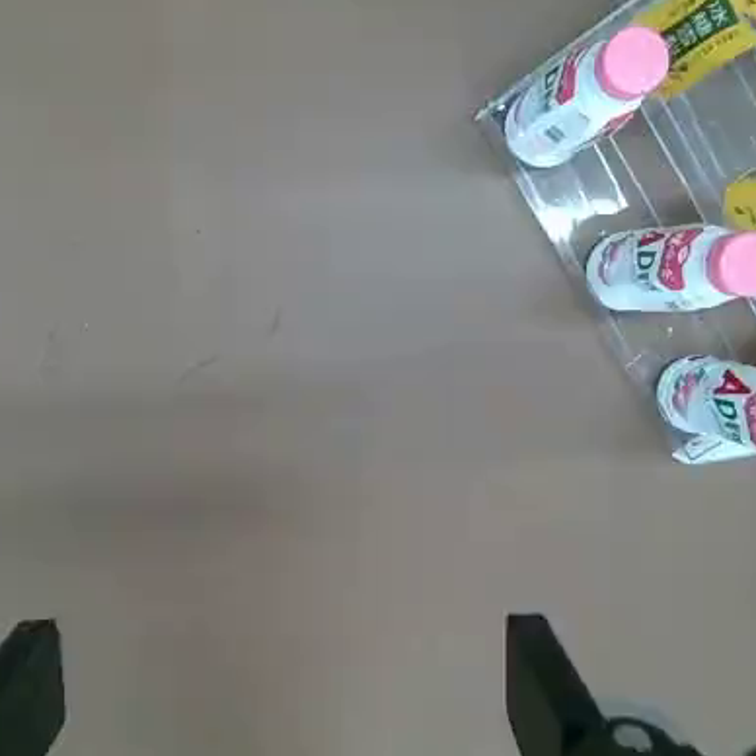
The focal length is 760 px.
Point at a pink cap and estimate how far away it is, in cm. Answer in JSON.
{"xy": [634, 61], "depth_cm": 44.3}
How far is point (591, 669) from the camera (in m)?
0.686
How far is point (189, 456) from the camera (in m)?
0.661
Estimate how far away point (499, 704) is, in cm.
68.7
